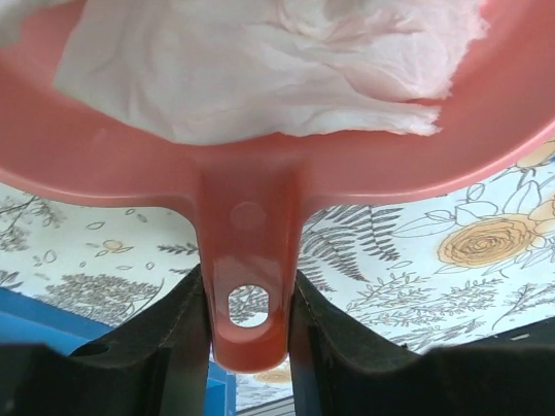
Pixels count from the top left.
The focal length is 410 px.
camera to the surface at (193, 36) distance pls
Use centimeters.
About 9.8cm.

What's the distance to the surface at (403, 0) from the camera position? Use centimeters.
About 9.4cm.

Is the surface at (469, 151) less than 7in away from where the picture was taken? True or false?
True.

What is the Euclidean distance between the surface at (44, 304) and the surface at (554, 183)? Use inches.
About 9.3in.

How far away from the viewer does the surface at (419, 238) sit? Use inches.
About 6.8in.

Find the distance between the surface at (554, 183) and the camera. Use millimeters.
About 148mm.

